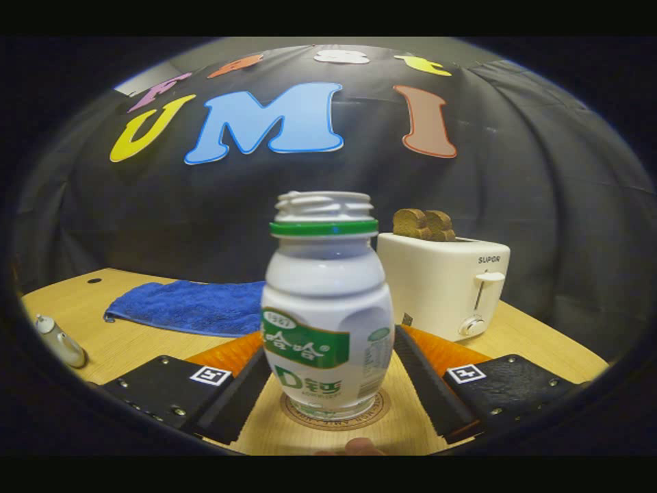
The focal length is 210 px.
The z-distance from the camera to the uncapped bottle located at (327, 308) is 8 centimeters.
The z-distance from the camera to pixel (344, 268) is 8 centimeters.
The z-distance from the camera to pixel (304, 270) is 8 centimeters.
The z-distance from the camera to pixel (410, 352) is 10 centimeters.
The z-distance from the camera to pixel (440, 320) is 19 centimeters.
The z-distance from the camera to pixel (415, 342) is 10 centimeters.
